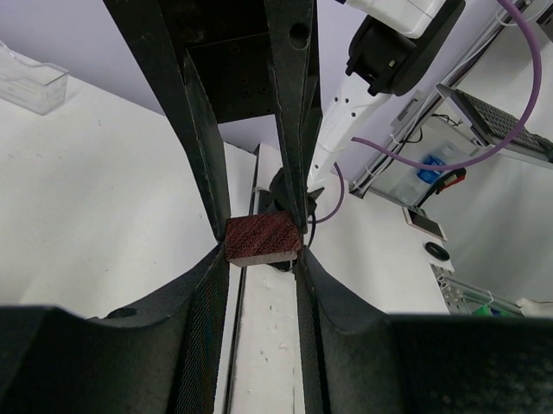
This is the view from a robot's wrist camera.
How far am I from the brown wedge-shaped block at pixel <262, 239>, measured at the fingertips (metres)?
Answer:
0.014
